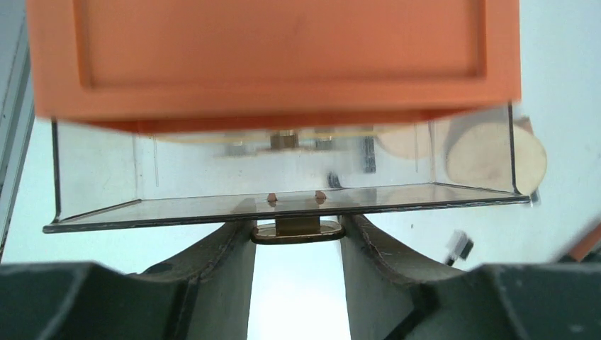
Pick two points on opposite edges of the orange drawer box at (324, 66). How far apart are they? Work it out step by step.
Real size ≈ 15.9 cm
Endpoints: (32, 66), (519, 66)
Apparent size = 519 - 32 = 487 px
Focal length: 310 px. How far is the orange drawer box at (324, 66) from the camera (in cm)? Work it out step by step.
Distance = focal length * real size / apparent size = 310 * 15.9 / 487 = 10.1 cm
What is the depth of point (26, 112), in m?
0.30
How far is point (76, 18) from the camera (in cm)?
9.1
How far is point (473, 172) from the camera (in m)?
0.32
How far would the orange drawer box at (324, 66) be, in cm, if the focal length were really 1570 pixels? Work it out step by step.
Distance = focal length * real size / apparent size = 1570 * 15.9 / 487 = 51.3 cm
